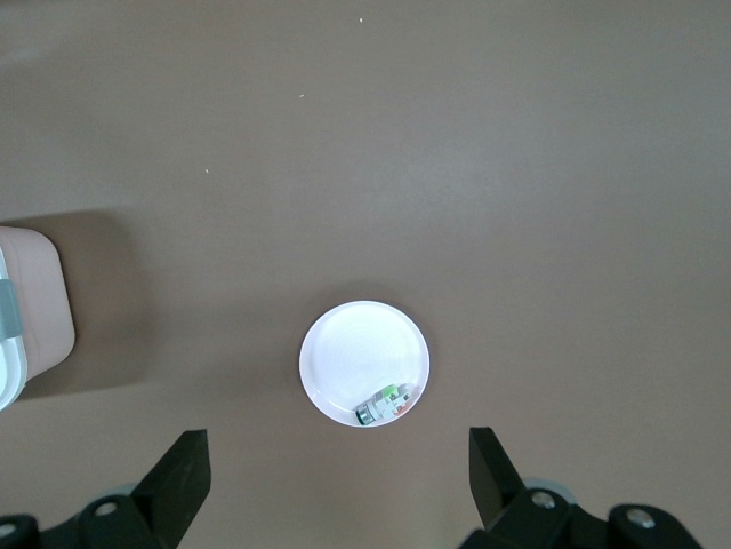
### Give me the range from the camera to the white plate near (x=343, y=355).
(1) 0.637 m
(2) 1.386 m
(1)

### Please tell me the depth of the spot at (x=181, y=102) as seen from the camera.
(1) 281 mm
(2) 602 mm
(2)

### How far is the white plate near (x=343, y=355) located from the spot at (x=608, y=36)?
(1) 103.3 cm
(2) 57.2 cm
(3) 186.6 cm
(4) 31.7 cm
(2)

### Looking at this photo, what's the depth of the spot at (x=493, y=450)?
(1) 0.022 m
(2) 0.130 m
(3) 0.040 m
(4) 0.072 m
(2)

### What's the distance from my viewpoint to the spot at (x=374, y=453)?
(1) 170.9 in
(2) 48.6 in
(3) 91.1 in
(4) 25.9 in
(4)

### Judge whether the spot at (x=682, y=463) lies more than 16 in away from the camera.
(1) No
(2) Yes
(2)

